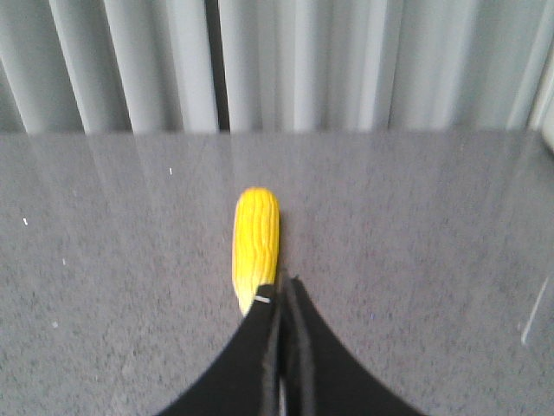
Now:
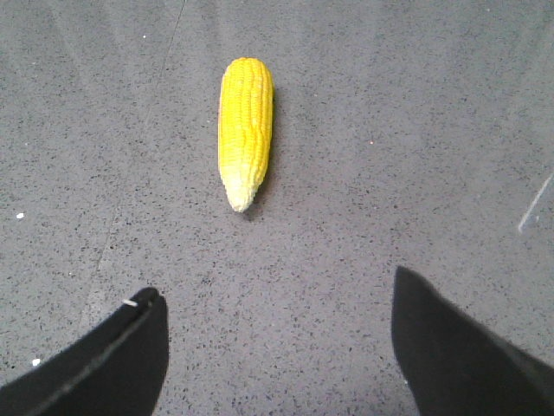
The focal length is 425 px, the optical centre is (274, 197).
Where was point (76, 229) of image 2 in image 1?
[104, 337]
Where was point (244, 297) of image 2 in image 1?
hidden
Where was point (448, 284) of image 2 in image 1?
[442, 388]
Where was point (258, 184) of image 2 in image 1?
hidden
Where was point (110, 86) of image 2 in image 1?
[139, 211]
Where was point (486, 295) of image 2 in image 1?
[477, 397]
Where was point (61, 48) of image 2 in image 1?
[100, 180]
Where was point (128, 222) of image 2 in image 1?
[150, 330]
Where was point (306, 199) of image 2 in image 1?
hidden
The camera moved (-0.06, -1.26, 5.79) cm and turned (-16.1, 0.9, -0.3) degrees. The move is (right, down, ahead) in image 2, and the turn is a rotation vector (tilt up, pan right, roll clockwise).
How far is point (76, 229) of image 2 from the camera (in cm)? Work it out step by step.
In image 1: (104, 337)
Lens distortion: small
Corrected for the turn = (104, 337) rotated by (16.1, -0.9, 0.3) degrees = (104, 212)
Disparity in x = 104 - 76 = 28 px
Pixels from centre = 104 - 274 = -170 px
Depth = (focal length * move right - pixels from centre * move ahead) / disparity = (425 * (-0.06) - (-170) * 5.79) / 28 = (-25.5 - (-984.3)) / 28 = 958.8 / 28 = 34.2 cm
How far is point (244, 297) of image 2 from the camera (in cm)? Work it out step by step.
In image 1: hidden, so can't triangulate
Depth: about 30.9 cm
